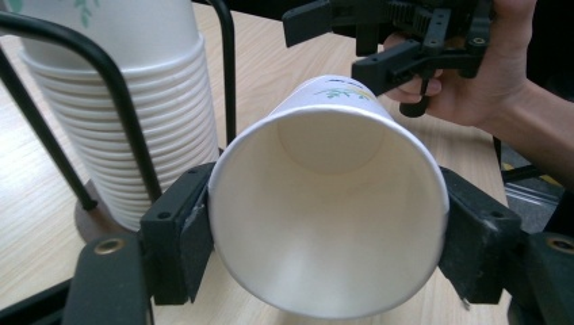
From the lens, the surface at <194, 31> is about 12.8 centimeters away.
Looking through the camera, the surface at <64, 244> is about 17.2 centimeters away.
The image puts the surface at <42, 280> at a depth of 15.6 centimeters.
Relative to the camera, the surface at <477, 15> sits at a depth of 17.3 centimeters.
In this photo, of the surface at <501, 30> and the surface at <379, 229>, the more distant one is the surface at <501, 30>.
